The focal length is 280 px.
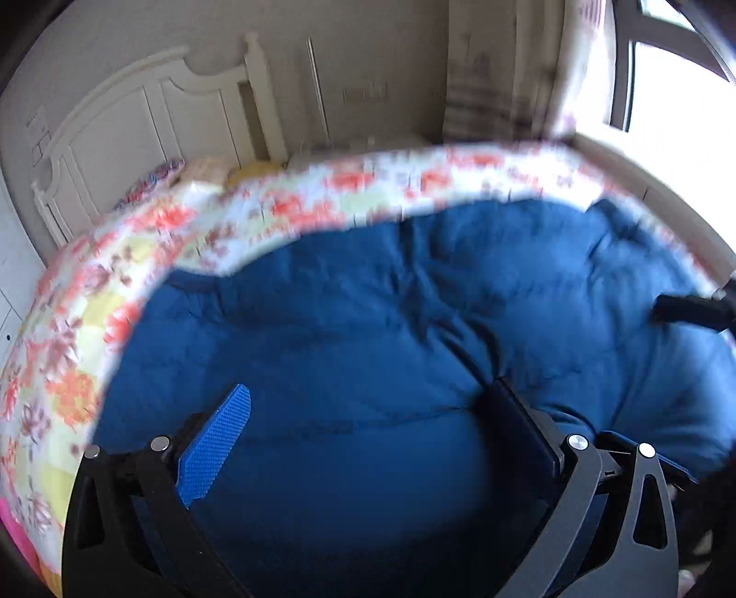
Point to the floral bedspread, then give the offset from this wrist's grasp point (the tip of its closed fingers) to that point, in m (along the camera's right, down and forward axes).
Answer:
(321, 202), offset (-0.060, -0.159, 0.203)

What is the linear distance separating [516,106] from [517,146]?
0.258 meters

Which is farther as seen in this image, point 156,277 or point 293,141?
point 293,141

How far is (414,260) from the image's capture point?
0.167 m

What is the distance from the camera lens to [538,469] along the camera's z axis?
0.064m

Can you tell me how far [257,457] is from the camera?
3.92 inches

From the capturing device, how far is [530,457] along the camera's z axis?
0.071 meters

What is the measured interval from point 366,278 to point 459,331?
0.197ft

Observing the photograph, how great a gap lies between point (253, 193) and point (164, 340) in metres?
0.306

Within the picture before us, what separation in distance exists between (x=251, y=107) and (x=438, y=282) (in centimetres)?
109.6

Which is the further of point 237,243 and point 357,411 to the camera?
point 237,243

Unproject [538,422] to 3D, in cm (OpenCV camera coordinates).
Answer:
(5.5, 3.9, 7.4)

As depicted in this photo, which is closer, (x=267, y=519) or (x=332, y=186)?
(x=267, y=519)

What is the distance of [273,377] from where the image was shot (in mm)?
128

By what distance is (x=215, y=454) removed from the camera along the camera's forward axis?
7.4 centimetres

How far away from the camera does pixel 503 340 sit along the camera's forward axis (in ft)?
0.418

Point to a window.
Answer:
[666,64]

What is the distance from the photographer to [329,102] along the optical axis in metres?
0.884

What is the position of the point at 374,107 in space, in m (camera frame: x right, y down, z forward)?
(0.017, -0.774, 0.933)
